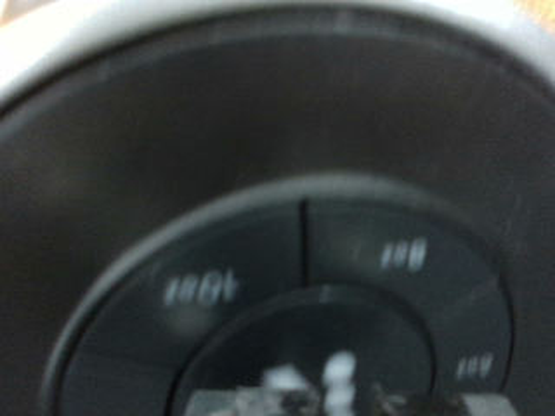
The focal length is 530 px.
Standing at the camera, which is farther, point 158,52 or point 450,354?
point 450,354

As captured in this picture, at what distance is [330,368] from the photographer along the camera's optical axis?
0.074 meters

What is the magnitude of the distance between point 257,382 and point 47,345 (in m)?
0.027

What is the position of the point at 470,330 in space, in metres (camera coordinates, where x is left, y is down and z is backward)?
(-0.027, 0.018, -0.079)

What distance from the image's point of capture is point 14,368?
0.062 meters

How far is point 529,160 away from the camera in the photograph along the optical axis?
0.227 ft

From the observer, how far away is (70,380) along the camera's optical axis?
0.210 ft

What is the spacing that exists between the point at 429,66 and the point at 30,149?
0.141 feet

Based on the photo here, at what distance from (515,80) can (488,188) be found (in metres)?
0.014

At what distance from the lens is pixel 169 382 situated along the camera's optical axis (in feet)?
0.224

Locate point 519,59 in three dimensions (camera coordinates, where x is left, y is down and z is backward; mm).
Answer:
(-28, -17, -63)

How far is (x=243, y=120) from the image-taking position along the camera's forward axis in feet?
0.186

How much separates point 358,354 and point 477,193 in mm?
27

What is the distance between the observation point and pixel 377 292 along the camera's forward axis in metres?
0.071

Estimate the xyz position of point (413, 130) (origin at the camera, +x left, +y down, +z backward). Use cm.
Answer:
(-1.5, -0.9, -6.2)

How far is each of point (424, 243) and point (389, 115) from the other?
0.019 m

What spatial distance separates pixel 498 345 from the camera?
82mm

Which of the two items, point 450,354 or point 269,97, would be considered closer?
point 269,97

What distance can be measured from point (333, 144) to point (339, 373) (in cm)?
3.4

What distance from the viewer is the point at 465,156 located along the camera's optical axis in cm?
6.6
